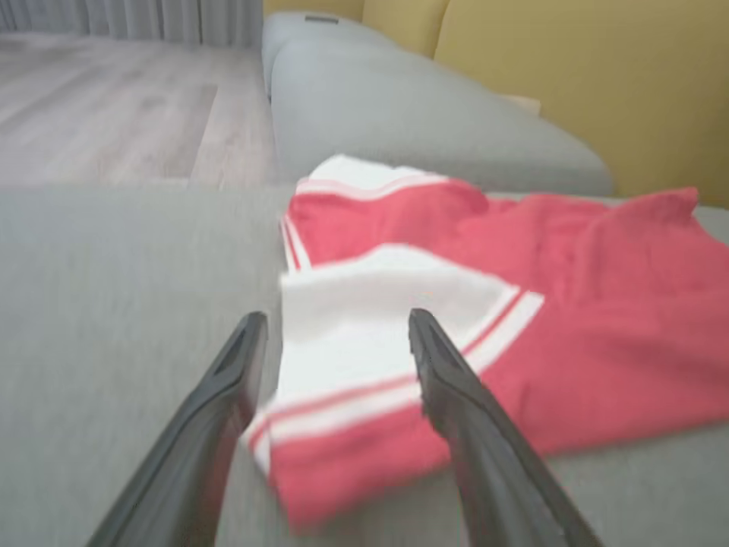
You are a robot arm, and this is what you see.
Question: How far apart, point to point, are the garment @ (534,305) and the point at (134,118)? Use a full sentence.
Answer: The segment joining the garment @ (534,305) and the point at (134,118) has a length of 1715 mm.

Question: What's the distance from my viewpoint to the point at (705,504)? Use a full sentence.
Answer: The camera's distance to the point at (705,504) comes out to 149 mm.

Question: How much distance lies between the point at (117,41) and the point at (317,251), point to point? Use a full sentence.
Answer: The straight-line distance between the point at (117,41) and the point at (317,251) is 3488 mm.

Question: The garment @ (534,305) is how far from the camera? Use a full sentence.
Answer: Relative to the camera, the garment @ (534,305) sits at a depth of 206 mm.

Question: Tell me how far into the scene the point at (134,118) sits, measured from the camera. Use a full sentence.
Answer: The point at (134,118) has a depth from the camera of 1429 mm.

